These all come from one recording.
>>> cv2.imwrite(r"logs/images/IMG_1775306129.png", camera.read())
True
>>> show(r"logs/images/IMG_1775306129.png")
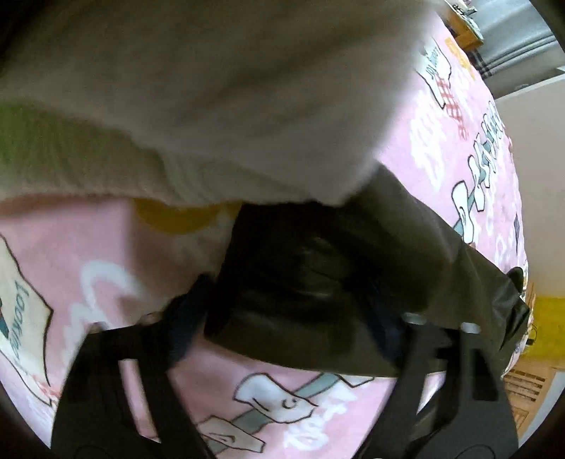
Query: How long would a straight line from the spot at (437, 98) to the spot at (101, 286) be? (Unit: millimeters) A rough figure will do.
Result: 361 millimeters
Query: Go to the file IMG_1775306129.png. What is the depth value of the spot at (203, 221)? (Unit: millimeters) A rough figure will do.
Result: 109 millimeters
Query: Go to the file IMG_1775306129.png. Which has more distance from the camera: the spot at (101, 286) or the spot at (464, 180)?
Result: The spot at (464, 180)
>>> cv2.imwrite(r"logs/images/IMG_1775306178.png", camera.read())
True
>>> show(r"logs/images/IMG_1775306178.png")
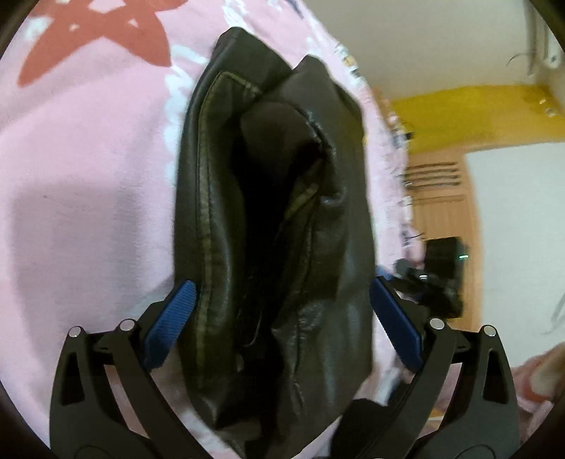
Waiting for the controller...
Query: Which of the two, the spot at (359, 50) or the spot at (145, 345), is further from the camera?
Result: The spot at (359, 50)
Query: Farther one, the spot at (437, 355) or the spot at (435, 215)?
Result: The spot at (435, 215)
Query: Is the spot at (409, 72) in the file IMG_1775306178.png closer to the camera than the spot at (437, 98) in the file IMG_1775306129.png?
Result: No
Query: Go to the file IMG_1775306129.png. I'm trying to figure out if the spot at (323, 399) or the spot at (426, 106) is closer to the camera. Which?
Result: The spot at (323, 399)
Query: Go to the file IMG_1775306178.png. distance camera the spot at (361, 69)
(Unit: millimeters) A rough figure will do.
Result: 1215 millimeters
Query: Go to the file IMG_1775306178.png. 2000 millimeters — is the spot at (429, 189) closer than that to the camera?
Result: Yes
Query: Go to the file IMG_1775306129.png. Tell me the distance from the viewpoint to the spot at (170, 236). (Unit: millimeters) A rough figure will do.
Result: 102 millimeters
